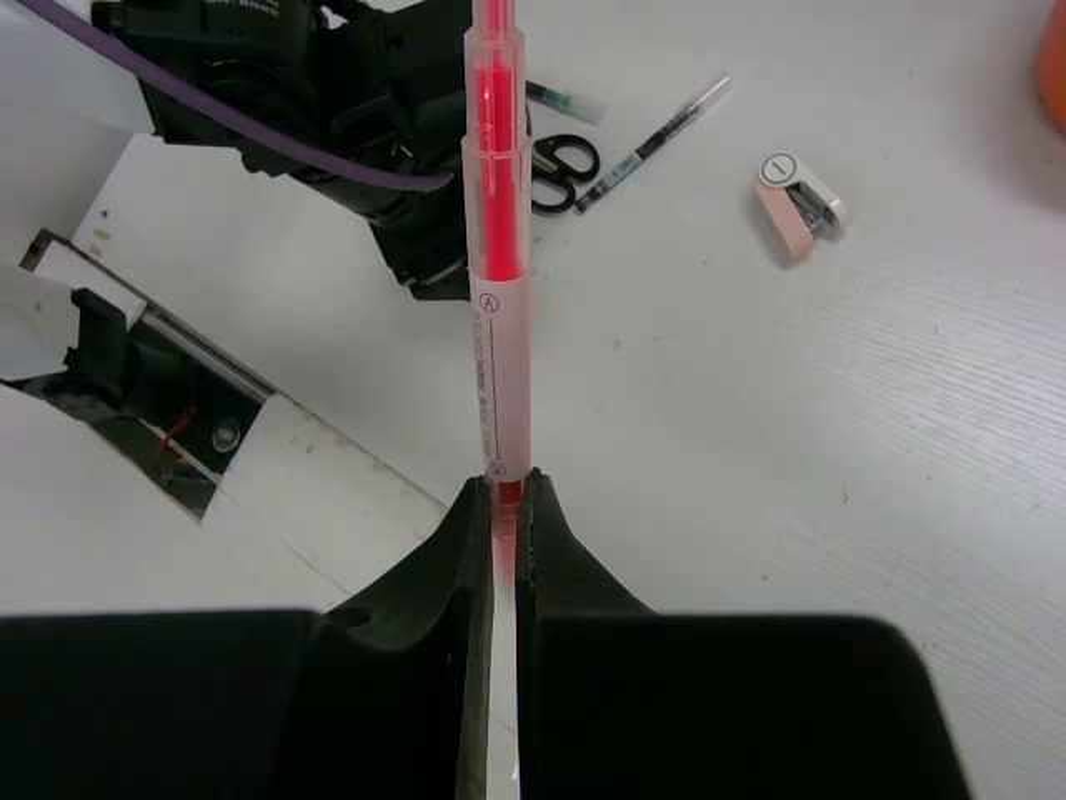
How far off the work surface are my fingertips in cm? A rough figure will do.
About 29 centimetres.
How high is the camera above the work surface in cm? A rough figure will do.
About 43 centimetres.
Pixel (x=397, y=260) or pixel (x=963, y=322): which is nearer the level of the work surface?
Pixel (x=963, y=322).
